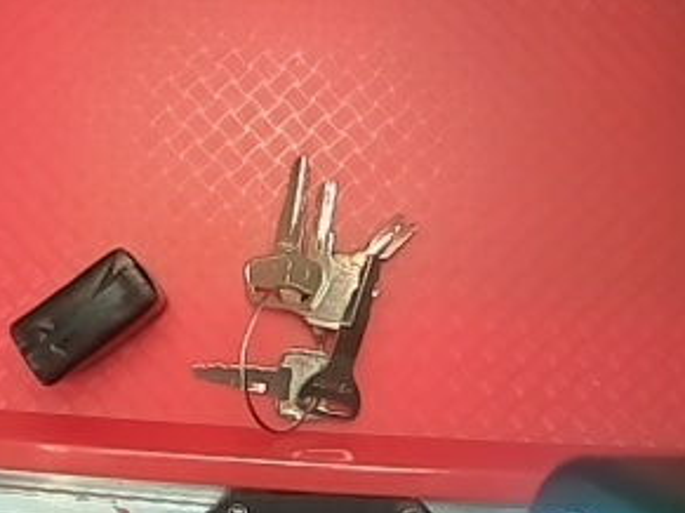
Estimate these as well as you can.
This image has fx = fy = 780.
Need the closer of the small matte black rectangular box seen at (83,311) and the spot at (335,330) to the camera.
small matte black rectangular box seen at (83,311)
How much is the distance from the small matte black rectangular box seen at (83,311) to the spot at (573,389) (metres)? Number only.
0.177
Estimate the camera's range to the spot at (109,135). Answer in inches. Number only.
10.9
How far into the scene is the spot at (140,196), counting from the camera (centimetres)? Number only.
27.7
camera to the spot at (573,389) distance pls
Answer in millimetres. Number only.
296
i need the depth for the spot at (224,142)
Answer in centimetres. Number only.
28.3
